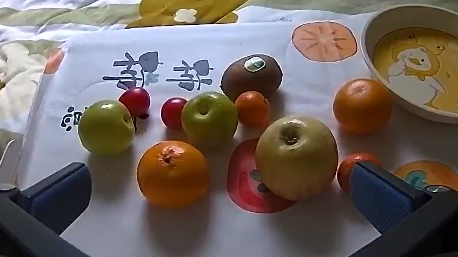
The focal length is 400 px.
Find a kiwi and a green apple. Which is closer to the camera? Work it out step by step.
Kiwi: at (252, 73), depth ≈ 41.0 cm
Green apple: at (297, 151), depth ≈ 30.9 cm
Comparison: 30.9 < 41.0
Closer to the camera: green apple
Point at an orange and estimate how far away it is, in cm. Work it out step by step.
Location: (171, 171)
Edges: (137, 174), (208, 174)
Size in the image = 208 - 137 = 71 px
Real size ≈ 6.0 cm
Depth = focal length · real size / size in the image = 400 · 6.0 / 71 = 33.8 cm
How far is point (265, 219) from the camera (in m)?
0.326
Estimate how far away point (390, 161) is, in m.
0.356
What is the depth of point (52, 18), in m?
0.938
